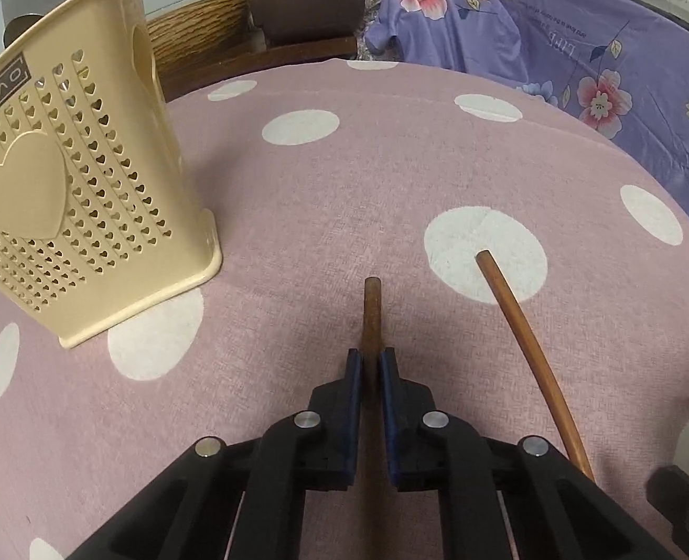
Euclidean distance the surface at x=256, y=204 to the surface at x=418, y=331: 13cm
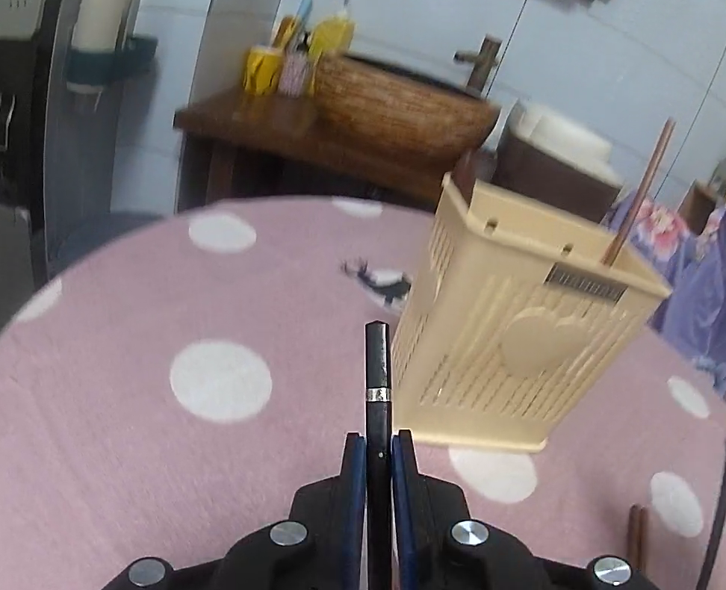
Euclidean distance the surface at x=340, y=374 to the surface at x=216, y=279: 14cm
